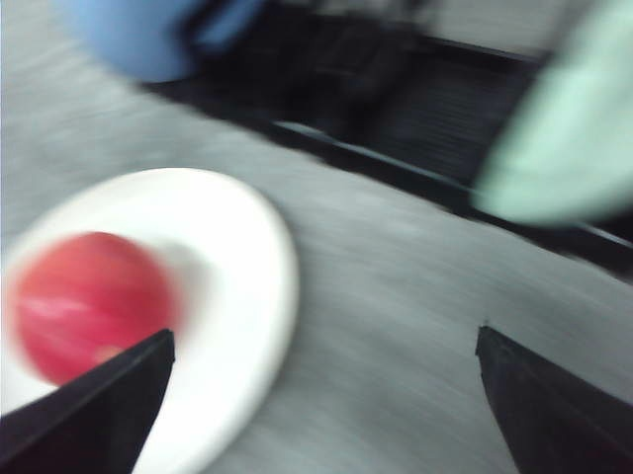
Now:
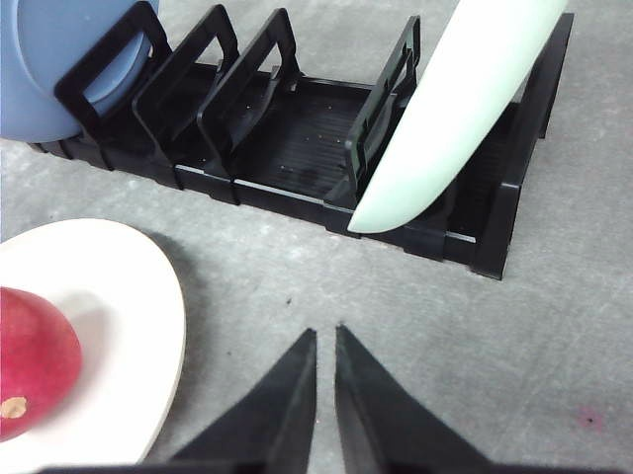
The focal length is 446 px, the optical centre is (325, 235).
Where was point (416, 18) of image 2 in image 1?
out of view
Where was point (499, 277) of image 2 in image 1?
out of view
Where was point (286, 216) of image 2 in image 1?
[401, 190]
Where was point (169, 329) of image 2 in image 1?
[277, 295]
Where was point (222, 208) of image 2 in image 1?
[332, 173]
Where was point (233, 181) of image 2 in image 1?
[351, 146]
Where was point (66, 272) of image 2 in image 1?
[168, 219]
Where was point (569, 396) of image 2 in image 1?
out of view
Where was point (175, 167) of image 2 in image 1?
[287, 124]
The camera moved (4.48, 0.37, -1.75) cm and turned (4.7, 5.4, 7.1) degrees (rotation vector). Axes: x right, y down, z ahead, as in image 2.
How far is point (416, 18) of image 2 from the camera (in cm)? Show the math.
In image 1: out of view, so can't triangulate
Depth: about 25.7 cm
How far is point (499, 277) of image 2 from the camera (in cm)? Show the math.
In image 1: out of view, so can't triangulate
Depth: about 24.0 cm
